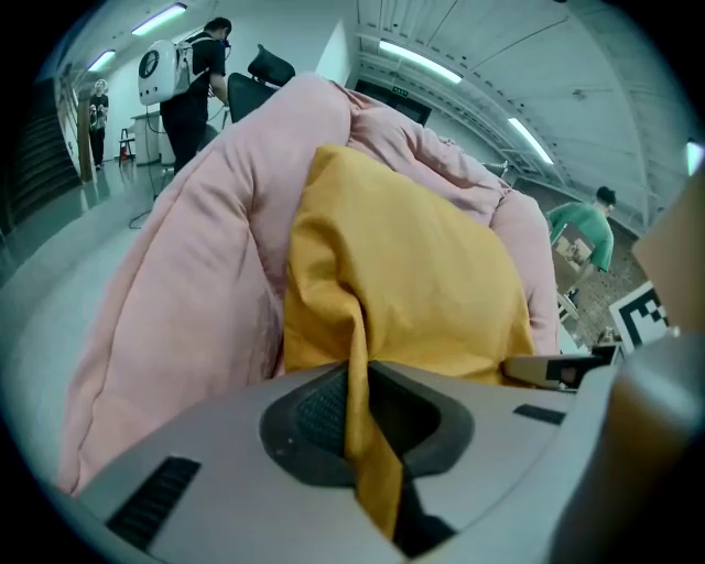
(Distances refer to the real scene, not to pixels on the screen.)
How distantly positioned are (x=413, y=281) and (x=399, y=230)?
4.3 cm

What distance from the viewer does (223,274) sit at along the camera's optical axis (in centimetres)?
12.4

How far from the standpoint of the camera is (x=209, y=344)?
0.322 feet

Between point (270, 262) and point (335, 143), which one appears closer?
point (270, 262)

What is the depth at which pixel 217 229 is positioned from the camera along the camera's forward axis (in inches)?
4.72

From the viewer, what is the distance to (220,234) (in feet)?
0.402

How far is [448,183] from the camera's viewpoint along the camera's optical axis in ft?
0.847

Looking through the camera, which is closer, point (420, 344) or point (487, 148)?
point (420, 344)

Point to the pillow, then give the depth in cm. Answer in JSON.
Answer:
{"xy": [419, 275], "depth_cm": 13.3}

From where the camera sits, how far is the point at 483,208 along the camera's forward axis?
0.281 m

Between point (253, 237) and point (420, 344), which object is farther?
point (253, 237)

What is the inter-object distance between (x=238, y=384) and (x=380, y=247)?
0.565 feet

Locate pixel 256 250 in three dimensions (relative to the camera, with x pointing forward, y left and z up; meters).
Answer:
(0.167, 0.111, 0.035)

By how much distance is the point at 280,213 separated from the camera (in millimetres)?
174

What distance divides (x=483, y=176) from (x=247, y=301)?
0.452 metres

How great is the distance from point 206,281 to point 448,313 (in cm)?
21.0

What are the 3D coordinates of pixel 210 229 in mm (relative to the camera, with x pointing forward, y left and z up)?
(115, 127, 46)

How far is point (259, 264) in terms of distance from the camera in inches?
6.71
